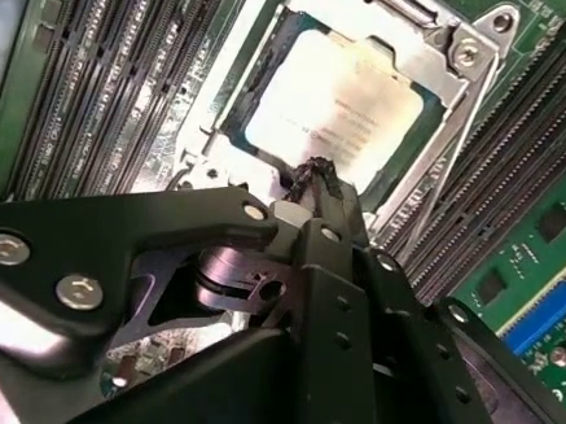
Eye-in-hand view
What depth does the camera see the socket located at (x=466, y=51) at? 146 mm.
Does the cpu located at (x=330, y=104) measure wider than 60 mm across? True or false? False.
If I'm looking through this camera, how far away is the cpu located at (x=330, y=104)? 151 mm.
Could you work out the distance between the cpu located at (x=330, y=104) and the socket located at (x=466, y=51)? 41 mm.
